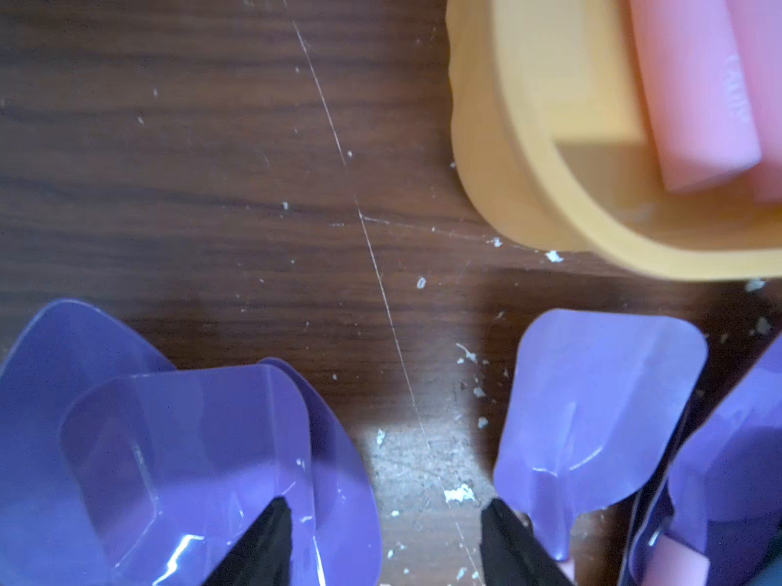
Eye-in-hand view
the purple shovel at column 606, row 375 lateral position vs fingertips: right: 3.7 inches
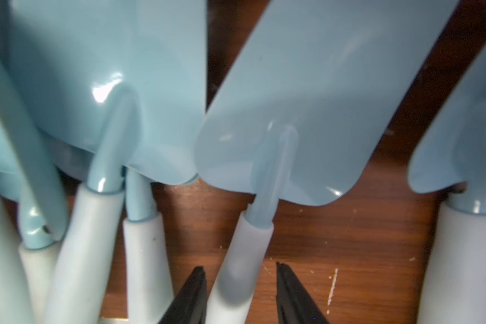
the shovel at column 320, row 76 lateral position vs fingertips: right: 1.2 inches
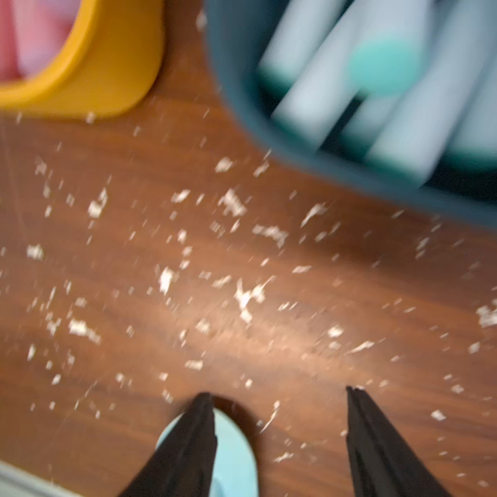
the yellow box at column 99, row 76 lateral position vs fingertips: left: 3.6 inches
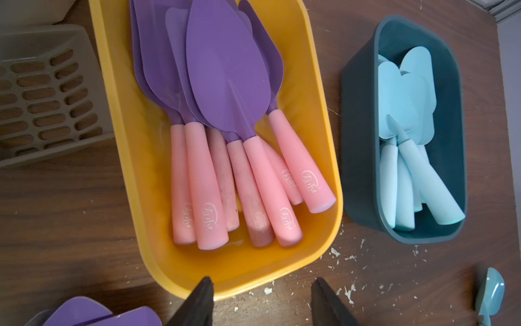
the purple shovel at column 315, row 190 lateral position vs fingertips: right: 2.0 inches
